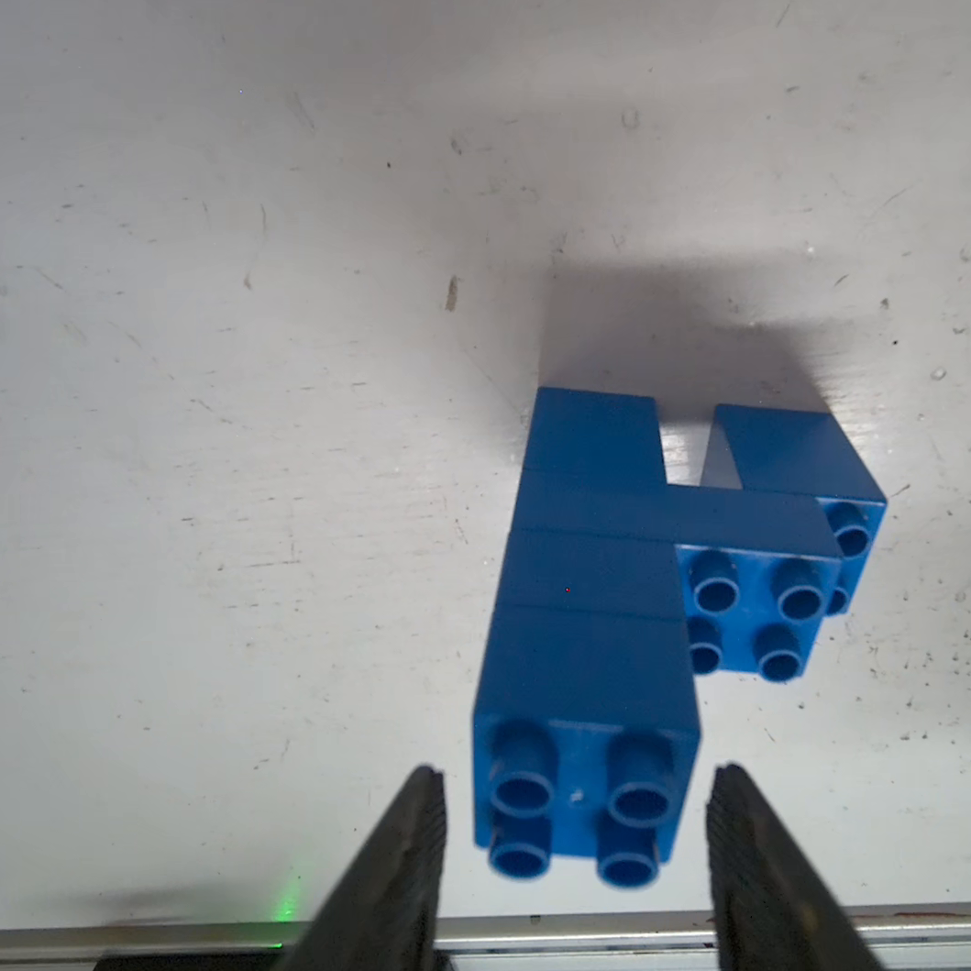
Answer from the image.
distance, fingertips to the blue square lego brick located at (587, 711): 0.019 m
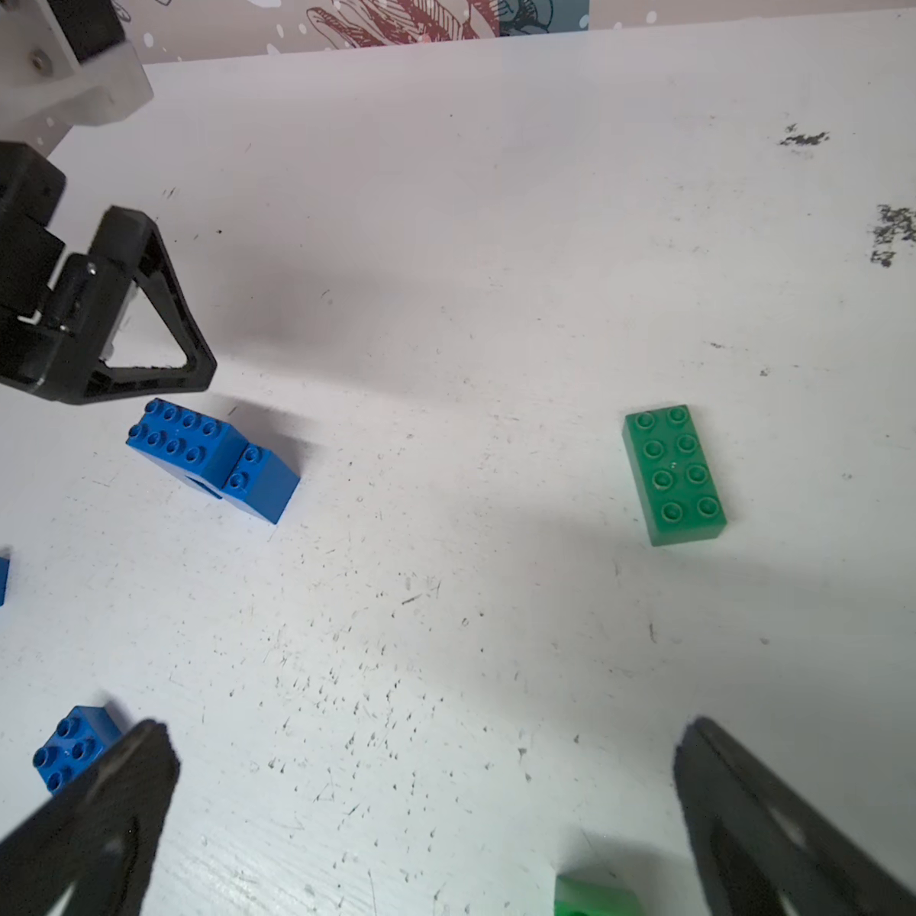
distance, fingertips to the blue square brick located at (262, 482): 0.230 m
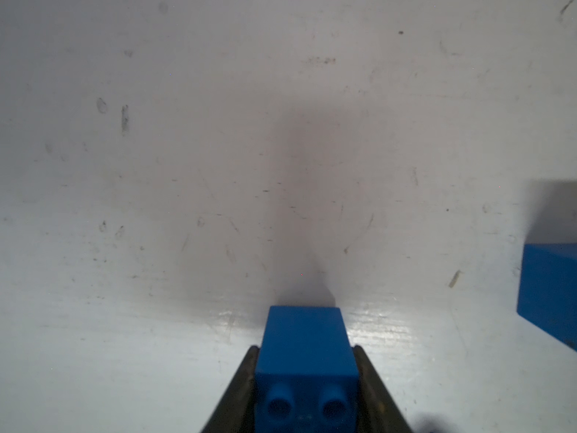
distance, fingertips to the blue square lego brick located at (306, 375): 0.024 m
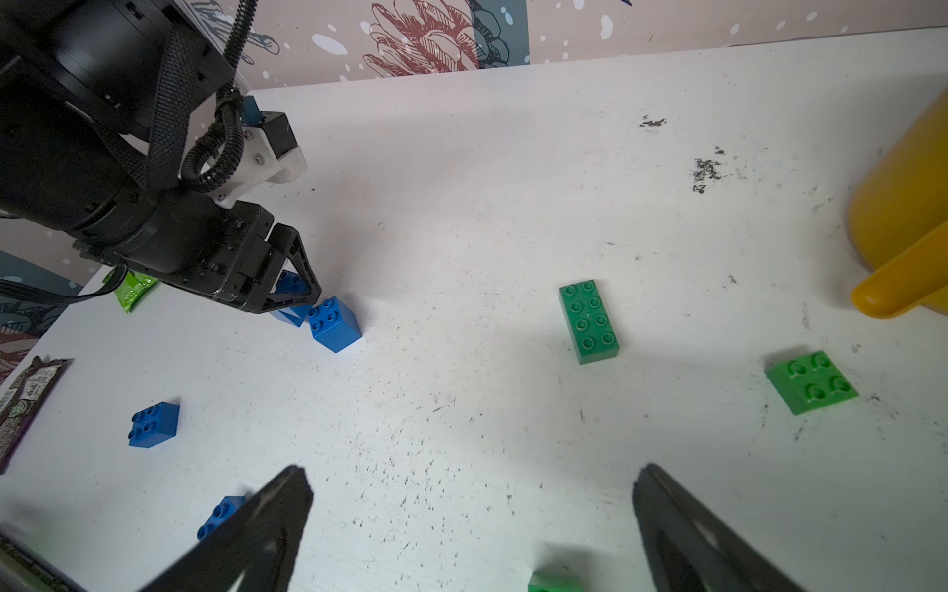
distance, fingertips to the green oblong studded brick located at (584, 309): 0.219 m
